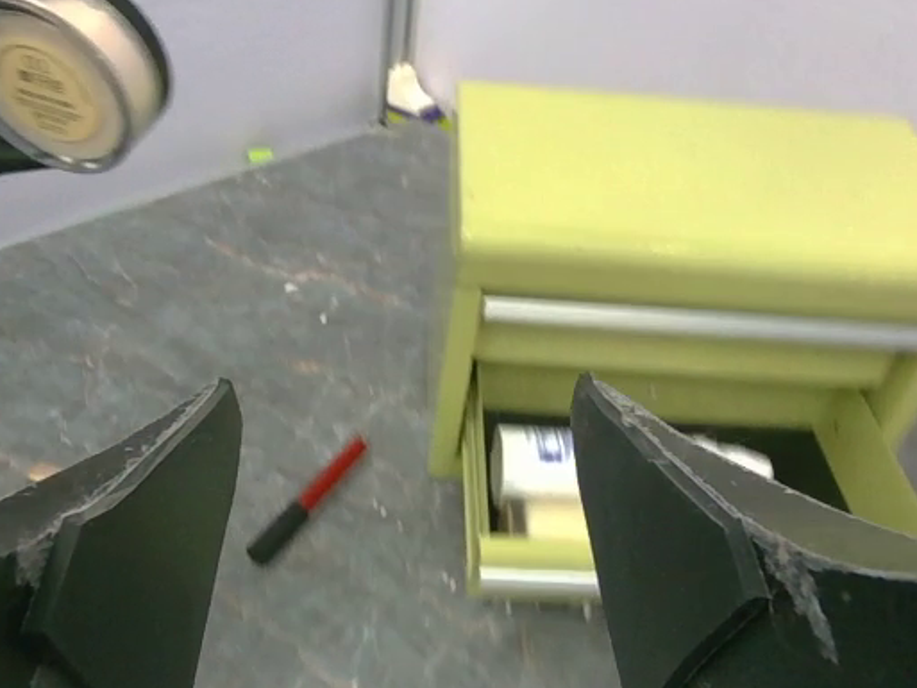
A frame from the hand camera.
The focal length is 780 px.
Suppose a tracker confused the two and placed the round tan compact seen at [61, 72] at the red-black pencil seen at [292, 519]'s location. In the image, is its error toward the right or left?
Right
If a tag for the gripper must sit beside it facing the round tan compact seen at [61, 72], should it go on the gripper's right or left side?
Left
To drag a selection box from the center of the red-black pencil seen at [292, 519] to the center of the round tan compact seen at [61, 72] in top-origin pixel coordinates, would the y displacement be negative or positive?
Negative
